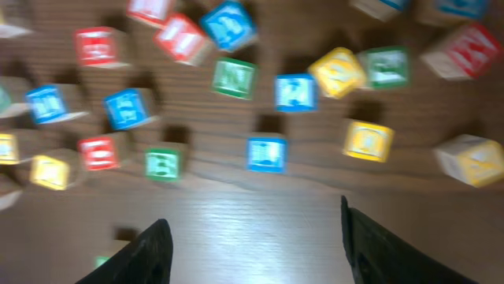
Does the yellow block @ 370,136 fall inside the right half of the frame? -> yes
Suppose you tipped the photo onto its side so its top edge faced right. Which of the yellow block @ 370,136 or the blue block @ 296,91 would sit nearer the right edge? -> the blue block
Would you be wrong to say the yellow block @ 370,136 is in neither the centre nor the left of the picture? -> no
